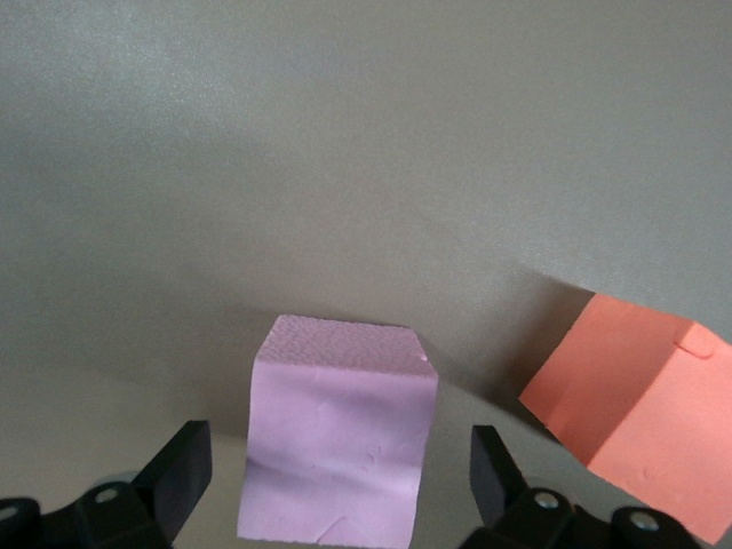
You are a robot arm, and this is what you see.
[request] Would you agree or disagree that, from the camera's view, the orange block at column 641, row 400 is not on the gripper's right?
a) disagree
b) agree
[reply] a)
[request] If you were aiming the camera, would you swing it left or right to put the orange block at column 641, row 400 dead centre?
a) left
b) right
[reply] b)
